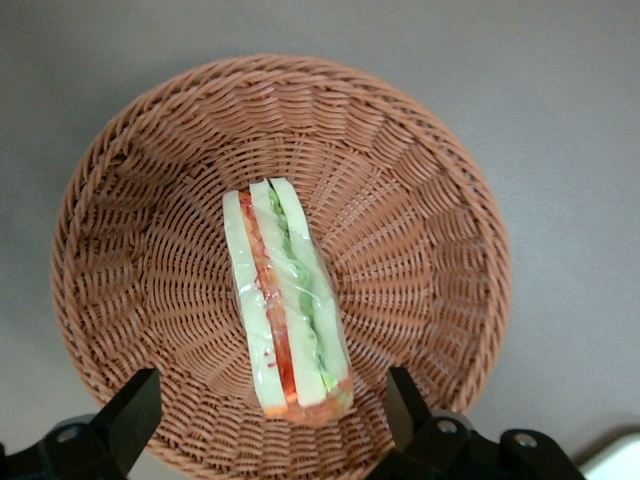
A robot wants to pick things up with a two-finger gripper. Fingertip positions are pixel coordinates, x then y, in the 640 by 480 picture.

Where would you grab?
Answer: [[212, 319], [370, 308]]

